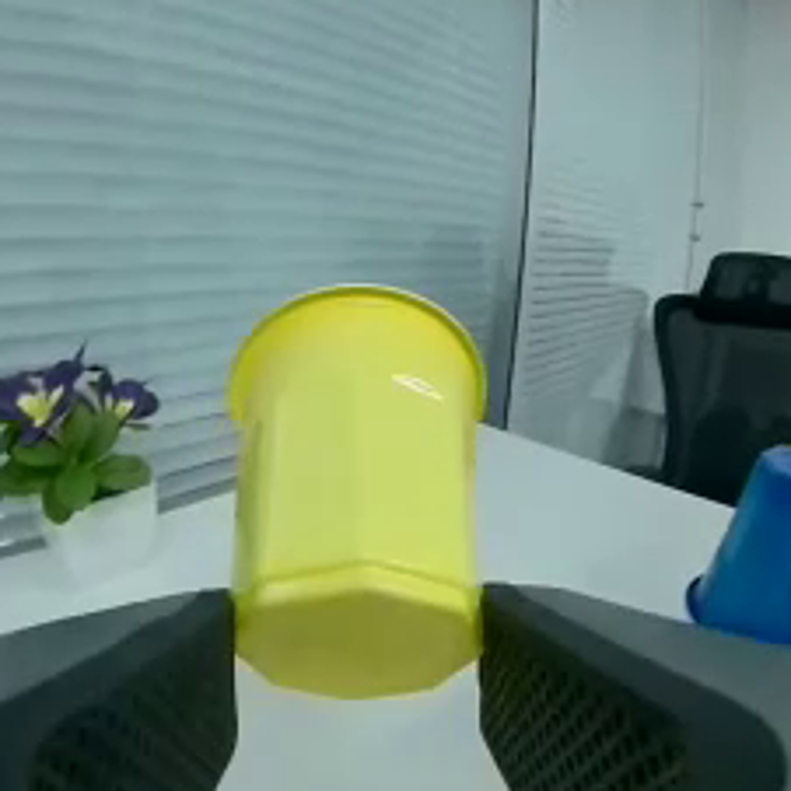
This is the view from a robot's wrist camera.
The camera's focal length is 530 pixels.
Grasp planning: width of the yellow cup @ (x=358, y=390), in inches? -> 1.9 in.
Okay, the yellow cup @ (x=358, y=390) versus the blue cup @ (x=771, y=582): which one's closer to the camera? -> The yellow cup.
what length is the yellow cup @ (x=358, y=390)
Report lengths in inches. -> 3.5 in.
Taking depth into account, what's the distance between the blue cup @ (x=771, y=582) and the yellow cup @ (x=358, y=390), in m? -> 0.193 m.
